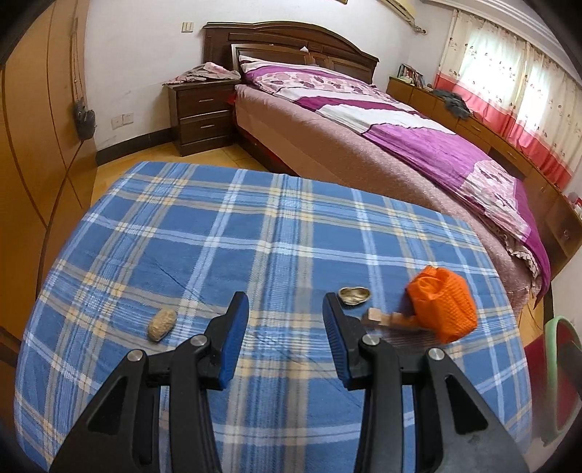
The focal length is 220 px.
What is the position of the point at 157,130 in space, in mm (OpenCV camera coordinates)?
(-1024, -859, 1375)

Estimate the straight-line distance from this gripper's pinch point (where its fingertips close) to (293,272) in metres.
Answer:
0.056

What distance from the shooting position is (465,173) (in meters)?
0.566

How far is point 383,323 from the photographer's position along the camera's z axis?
6.28 inches

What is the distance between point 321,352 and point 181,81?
1628 millimetres

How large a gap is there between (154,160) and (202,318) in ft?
5.238

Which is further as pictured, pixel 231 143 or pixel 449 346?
pixel 231 143

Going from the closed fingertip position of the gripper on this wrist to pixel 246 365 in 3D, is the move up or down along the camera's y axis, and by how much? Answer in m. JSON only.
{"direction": "down", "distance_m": 0.047}

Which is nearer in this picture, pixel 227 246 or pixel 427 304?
pixel 427 304

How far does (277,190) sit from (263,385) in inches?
8.17

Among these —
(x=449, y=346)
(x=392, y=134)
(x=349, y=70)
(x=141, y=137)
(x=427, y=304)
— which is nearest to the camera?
(x=427, y=304)

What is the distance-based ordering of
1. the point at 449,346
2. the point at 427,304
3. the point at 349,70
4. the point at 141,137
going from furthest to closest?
the point at 349,70 → the point at 141,137 → the point at 449,346 → the point at 427,304

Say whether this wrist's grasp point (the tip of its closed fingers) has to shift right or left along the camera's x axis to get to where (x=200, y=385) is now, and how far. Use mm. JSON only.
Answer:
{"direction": "left", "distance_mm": 28}

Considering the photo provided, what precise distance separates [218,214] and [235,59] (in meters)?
1.685

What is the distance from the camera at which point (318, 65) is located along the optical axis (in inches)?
64.27

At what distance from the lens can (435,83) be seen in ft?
6.736

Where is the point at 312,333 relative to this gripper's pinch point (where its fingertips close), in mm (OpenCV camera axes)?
(18, 32, 21)

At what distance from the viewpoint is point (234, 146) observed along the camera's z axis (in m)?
1.535

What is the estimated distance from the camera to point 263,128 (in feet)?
3.780

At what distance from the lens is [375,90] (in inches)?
74.81

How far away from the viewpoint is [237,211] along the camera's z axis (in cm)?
22.6

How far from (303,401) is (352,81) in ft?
7.578

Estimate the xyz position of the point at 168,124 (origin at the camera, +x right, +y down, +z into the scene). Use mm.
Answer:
(-946, -911, 1404)

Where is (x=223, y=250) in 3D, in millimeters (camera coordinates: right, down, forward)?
(-56, 8, 189)

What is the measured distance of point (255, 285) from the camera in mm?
172

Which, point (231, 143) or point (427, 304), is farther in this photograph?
point (231, 143)

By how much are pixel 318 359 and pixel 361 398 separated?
0.144 feet
